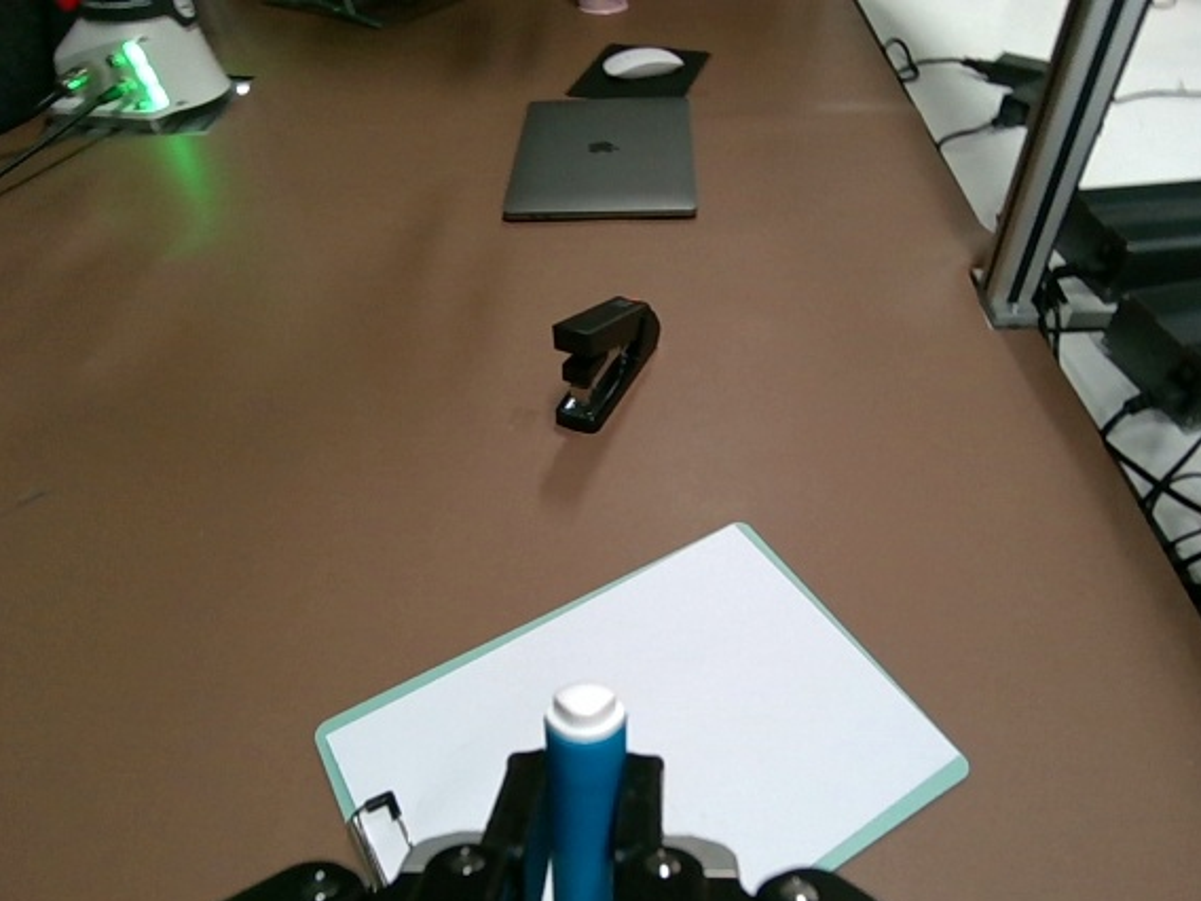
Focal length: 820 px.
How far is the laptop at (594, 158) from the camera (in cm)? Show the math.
Real size ~ 20.9 cm
Edge pixels: (515, 160), (693, 156)
Size in pixels = sqrt((693 - 515)**2 + (160 - 156)**2) = 178 px
Distance from the camera = focal length * real size / size in pixels = 820 * 20.9 / 178 = 96.3 cm
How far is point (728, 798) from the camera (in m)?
0.444
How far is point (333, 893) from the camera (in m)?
0.110
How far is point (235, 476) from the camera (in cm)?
62.3
